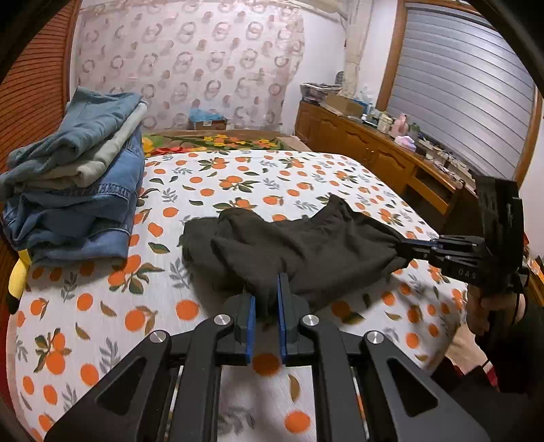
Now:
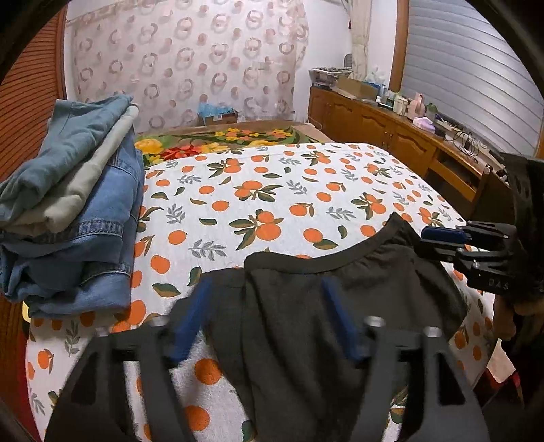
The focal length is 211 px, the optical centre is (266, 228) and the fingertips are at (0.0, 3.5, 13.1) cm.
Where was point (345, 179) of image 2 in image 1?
[314, 181]
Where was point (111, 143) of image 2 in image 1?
[128, 130]
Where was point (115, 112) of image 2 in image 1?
[131, 105]
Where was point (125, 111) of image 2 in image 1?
[136, 106]
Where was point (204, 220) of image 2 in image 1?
[192, 202]
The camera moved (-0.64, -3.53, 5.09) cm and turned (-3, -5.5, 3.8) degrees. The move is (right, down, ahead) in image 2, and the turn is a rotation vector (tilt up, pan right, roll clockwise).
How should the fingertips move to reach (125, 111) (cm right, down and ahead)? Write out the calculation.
Match in image 1: (136, 106)
Lens distortion: too large to triangulate
Depth by eye ≈ 18.4 cm
Right of the camera ≈ -17.2 cm
Down from the camera ≈ -14.2 cm
Offset = (right, down, depth) − fingertips = (-17.2, -14.2, 18.4) − (0.0, 3.5, 13.1) = (-17.2, -17.7, 5.3) cm
Between the fingers? no
